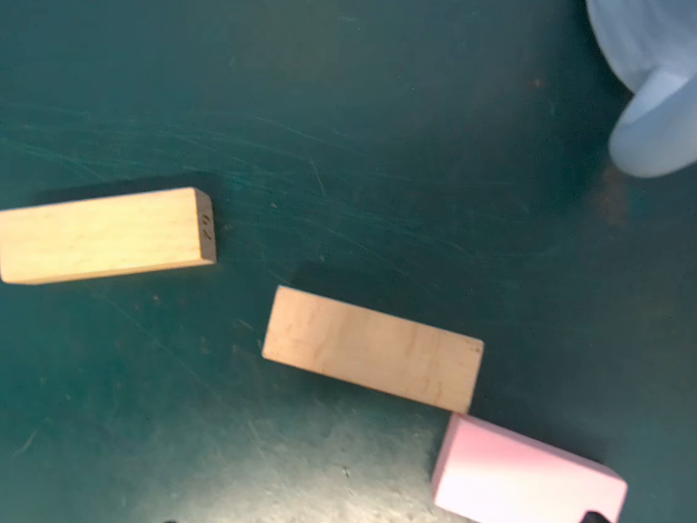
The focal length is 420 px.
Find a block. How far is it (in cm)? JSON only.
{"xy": [404, 358], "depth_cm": 14.6}
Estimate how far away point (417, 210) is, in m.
0.161
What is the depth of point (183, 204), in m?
0.149
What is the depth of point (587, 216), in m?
0.158
